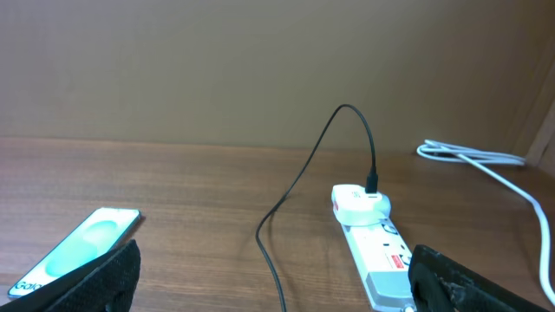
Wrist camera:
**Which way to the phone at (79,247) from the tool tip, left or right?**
left

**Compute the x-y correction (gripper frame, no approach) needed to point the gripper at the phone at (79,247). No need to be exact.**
left: 24 centimetres, then down: 17 centimetres

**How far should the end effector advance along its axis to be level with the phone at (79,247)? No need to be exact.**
19 centimetres

